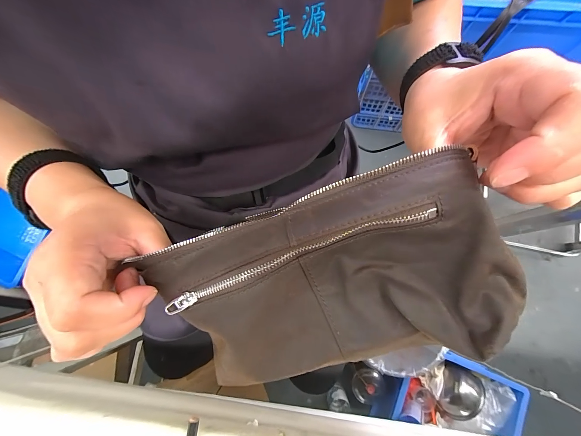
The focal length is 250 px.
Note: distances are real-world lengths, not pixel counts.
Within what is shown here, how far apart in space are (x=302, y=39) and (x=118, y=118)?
131 millimetres

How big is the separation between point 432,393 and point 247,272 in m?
0.994

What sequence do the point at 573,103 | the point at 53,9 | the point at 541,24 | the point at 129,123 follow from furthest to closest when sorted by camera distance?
1. the point at 541,24
2. the point at 129,123
3. the point at 53,9
4. the point at 573,103

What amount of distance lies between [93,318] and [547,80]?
0.230m

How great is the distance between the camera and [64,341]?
12.1 centimetres

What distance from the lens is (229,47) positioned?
150mm

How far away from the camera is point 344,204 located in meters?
0.138

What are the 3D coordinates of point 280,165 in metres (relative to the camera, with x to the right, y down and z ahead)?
(-0.011, -0.058, 0.275)

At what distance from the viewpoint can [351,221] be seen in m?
0.131

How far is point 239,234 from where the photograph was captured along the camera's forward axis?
0.150 m

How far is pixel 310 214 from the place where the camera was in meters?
0.141

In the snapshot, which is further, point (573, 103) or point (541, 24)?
point (541, 24)

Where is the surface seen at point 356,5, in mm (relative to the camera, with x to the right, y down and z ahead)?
(41, -133, 155)

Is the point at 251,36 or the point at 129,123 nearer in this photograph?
the point at 251,36

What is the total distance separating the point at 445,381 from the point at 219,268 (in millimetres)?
989

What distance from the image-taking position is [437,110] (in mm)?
149

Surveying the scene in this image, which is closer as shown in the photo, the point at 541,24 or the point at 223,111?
the point at 223,111

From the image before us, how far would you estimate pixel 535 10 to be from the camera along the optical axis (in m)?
0.502

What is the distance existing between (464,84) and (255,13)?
0.410ft

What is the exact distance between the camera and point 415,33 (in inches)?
9.11

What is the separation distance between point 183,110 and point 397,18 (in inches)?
6.37

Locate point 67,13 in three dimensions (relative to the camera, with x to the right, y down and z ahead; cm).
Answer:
(-11.8, -10.8, 13.0)

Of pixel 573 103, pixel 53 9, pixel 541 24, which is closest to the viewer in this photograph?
pixel 573 103
